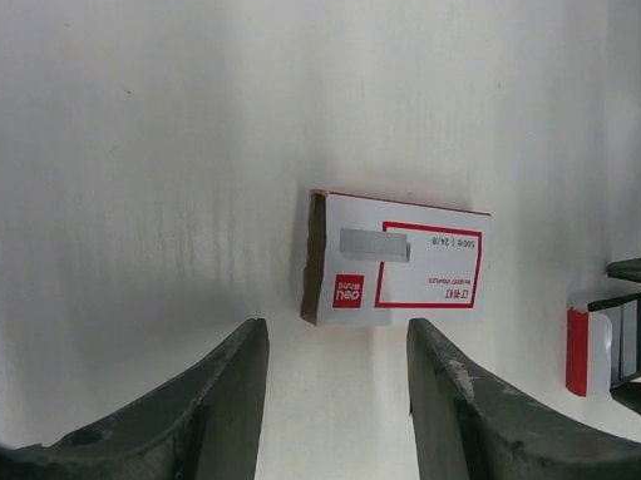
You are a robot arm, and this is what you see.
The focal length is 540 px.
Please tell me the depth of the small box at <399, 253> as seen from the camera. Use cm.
17.3 centimetres
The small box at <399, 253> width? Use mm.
39 millimetres
